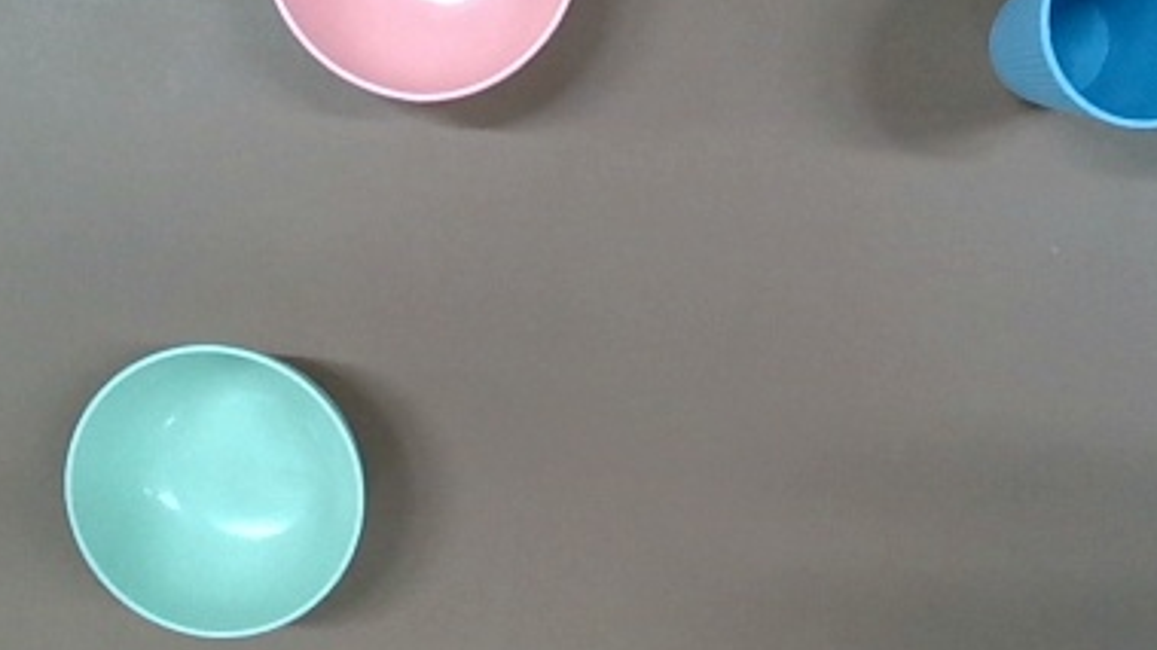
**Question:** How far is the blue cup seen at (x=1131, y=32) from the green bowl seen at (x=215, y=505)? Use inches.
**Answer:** About 18.9 inches.

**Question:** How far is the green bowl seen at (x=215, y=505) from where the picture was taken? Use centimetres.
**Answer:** I'd estimate 57.7 centimetres.

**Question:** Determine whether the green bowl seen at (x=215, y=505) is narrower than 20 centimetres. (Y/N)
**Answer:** Y.

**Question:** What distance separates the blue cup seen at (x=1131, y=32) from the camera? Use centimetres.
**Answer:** Approximately 52.2 centimetres.

